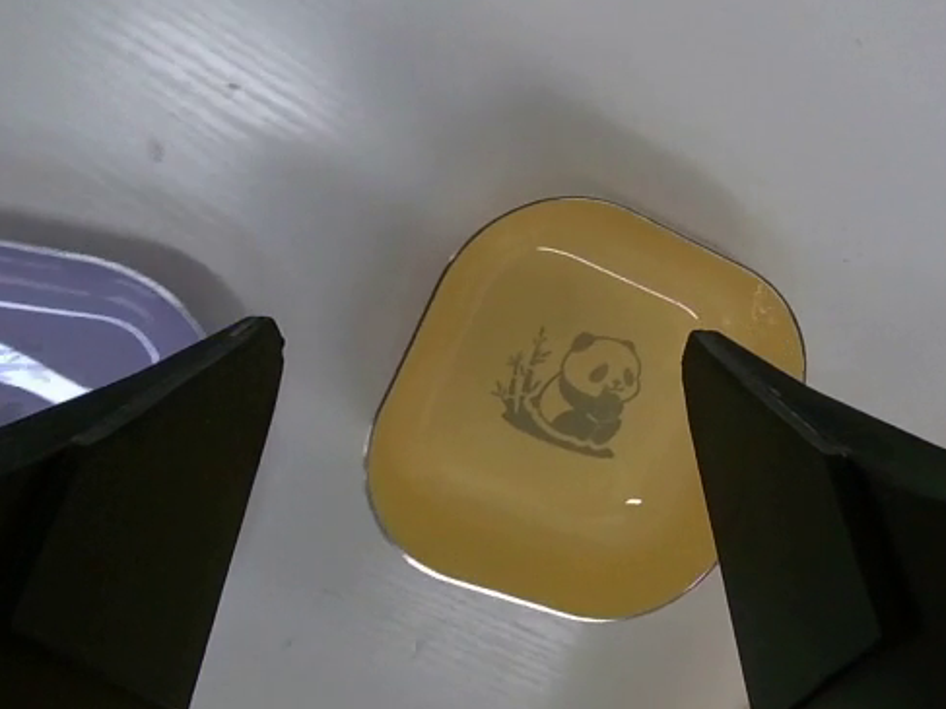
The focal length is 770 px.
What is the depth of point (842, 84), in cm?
29.6
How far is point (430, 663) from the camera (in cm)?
30.9
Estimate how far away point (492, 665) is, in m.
0.314
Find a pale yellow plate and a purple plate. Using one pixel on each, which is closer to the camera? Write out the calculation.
Pale yellow plate: at (533, 471), depth ≈ 30.0 cm
Purple plate: at (0, 329), depth ≈ 25.2 cm
Depths: 25.2 < 30.0
Answer: purple plate
